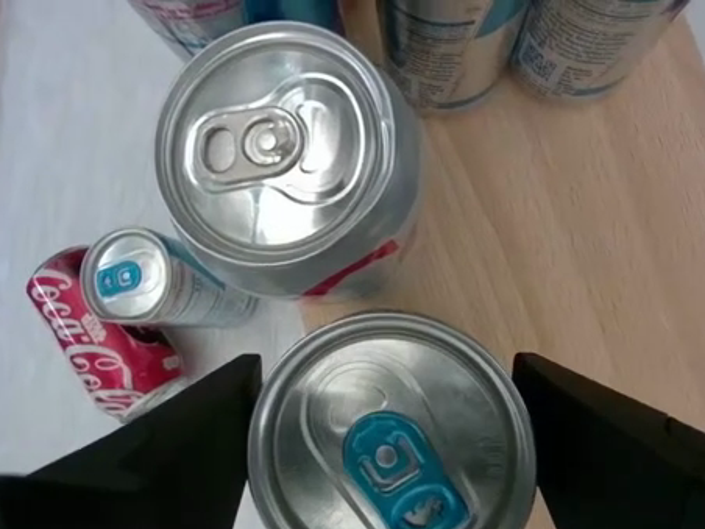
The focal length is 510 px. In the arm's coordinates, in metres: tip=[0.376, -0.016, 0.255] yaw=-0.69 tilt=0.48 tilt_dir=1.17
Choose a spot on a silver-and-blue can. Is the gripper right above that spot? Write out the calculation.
Silver-and-blue can: pixel (395, 445)
Where the gripper would land: (381, 373)
Gap right in the picture ≈ 0.005 m
Gap up in the picture ≈ -0.012 m
Picture right, in the arm's axes = (cos(yaw), sin(yaw)) = (cos(-0.69), sin(-0.69)) = (0.771, -0.637)
Picture up, in the arm's axes = (-sin(yaw), cos(yaw)) = (0.637, 0.771)
Move = gap right × picture right + gap up × picture up = 0.005 × (0.771, -0.637) + (-0.012) × (0.637, 0.771) = (-0.004, -0.012) m
Target = tip + move = (0.376, -0.016) + (-0.004, -0.012) = (0.372, -0.028) m
Distance to move = √((-0.004)² + (-0.012)²) = 0.013 m
Lined up (within 0.02 m)? 0.013 < 0.02, so yes
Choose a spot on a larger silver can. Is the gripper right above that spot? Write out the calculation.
Larger silver can: pixel (276, 149)
Where the gripper would land: (381, 373)
Gap right in the picture ≈ -0.020 m
Gap up in the picture ≈ 0.048 m
Picture right, in the arm's axes = (cos(yaw), sin(yaw)) = (cos(-0.69), sin(-0.69)) = (0.771, -0.637)
Picture up, in the arm's axes = (-sin(yaw), cos(yaw)) = (0.637, 0.771)
Move = gap right × picture right + gap up × picture up = -0.020 × (0.771, -0.637) + 0.048 × (0.637, 0.771) = (0.015, 0.050) m
Target = tip + move = (0.376, -0.016) + (0.015, 0.050) = (0.391, 0.034) m
Distance to move = √(0.015² + 0.050²) = 0.052 m
Lined up (within 0.02 m)? 0.052 ≥ 0.02, so no
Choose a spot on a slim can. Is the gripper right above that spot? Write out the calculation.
Slim can: pixel (131, 280)
Where the gripper would land: (381, 373)
Gap right in the picture ≈ -0.135 m
Gap up in the picture ≈ 0.039 m
Picture right, in the arm's axes = (cos(yaw), sin(yaw)) = (cos(-0.69), sin(-0.69)) = (0.771, -0.637)
Picture up, in the arm's axes = (-sin(yaw), cos(yaw)) = (0.637, 0.771)
Move = gap right × picture right + gap up × picture up = -0.135 × (0.771, -0.637) + 0.039 × (0.637, 0.771) = (-0.079, 0.116) m
Target = tip + move = (0.376, -0.016) + (-0.079, 0.116) = (0.297, 0.100) m
Distance to move = √((-0.079)² + 0.116²) = 0.140 m
Lined up (within 0.02 m)? 0.140 ≥ 0.02, so no
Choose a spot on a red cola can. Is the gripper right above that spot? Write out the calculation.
Red cola can: pixel (88, 337)
Where the gripper would land: (381, 373)
Gap right in the picture ≈ -0.206 m
Gap up in the picture ≈ 0.011 m
Picture right, in the arm's axes = (cos(yaw), sin(yaw)) = (cos(-0.69), sin(-0.69)) = (0.771, -0.637)
Picture up, in the arm's axes = (-sin(yaw), cos(yaw)) = (0.637, 0.771)
Move = gap right × picture right + gap up × picture up = -0.206 × (0.771, -0.637) + 0.011 × (0.637, 0.771) = (-0.152, 0.140) m
Target = tip + move = (0.376, -0.016) + (-0.152, 0.140) = (0.224, 0.124) m
Distance to move = √((-0.152)² + 0.140²) = 0.207 m
Lined up (within 0.02 m)? 0.207 ≥ 0.02, so no
